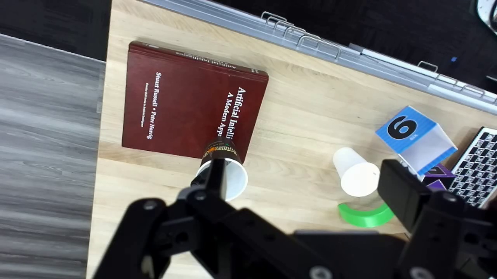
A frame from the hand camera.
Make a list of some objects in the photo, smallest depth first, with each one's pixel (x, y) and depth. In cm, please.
- dark red book: [177, 103]; 51.8 cm
- white paper cup: [359, 177]; 57.6 cm
- blue number cube: [418, 140]; 57.8 cm
- purple cube: [439, 173]; 69.0 cm
- green curved block: [381, 215]; 71.3 cm
- white black keyboard: [475, 181]; 73.6 cm

